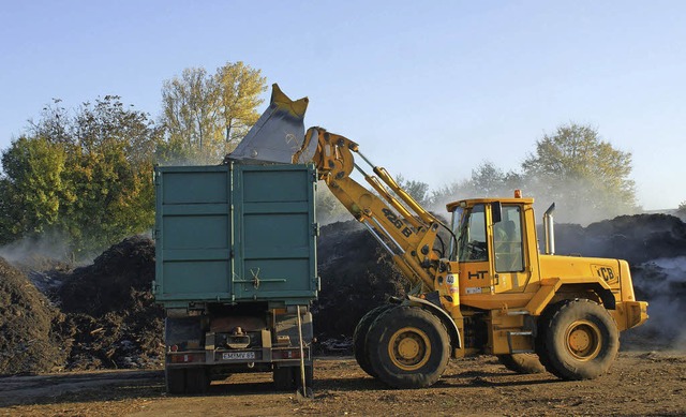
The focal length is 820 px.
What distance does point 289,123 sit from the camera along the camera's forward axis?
14.4 m

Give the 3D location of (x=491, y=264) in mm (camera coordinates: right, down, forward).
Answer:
(2527, 949, 13977)

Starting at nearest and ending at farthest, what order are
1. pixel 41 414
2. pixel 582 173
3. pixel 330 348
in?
pixel 41 414, pixel 330 348, pixel 582 173

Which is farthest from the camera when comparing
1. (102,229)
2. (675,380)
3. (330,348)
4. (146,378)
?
(102,229)

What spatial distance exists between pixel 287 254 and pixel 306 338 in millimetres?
1352

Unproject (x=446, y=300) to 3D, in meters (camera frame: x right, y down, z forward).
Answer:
(1.75, 1.56, 13.87)

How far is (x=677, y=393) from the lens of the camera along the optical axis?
39.1 feet

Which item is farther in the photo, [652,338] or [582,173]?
[582,173]

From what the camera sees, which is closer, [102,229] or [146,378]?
[146,378]

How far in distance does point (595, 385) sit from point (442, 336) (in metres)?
2.62

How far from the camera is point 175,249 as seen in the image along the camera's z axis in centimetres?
1246

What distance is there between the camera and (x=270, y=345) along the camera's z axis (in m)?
12.6

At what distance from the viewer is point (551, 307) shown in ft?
46.3

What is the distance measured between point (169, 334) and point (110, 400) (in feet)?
4.42

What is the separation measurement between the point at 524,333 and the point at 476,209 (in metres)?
2.25

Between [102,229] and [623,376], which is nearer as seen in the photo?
[623,376]

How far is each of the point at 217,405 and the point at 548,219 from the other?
6550 millimetres

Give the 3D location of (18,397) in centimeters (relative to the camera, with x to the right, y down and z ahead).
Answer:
(-529, 308, 1341)

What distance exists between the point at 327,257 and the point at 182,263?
13188 millimetres

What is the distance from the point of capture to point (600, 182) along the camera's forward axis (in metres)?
54.0

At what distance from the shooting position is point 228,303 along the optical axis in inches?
500

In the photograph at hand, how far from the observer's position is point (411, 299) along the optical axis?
44.7 ft

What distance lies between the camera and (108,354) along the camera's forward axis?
1916 centimetres
